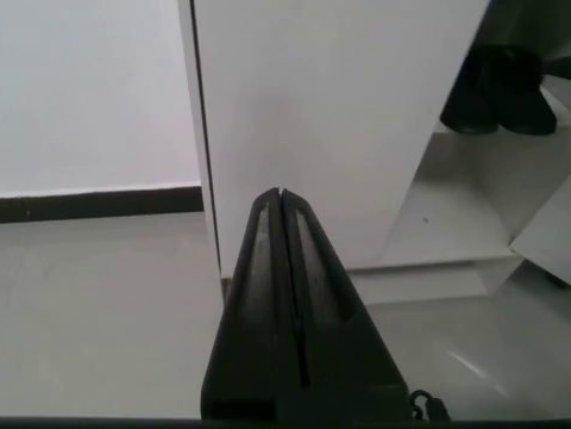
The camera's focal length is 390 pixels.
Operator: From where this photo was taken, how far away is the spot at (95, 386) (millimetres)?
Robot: 518 millimetres.
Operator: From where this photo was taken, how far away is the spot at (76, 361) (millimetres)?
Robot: 537 millimetres.
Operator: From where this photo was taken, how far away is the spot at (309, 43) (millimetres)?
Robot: 290 millimetres.
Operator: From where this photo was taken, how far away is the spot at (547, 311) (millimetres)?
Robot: 668 millimetres.
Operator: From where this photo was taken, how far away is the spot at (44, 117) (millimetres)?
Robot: 541 millimetres.
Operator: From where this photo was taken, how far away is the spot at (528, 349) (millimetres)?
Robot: 624 millimetres.
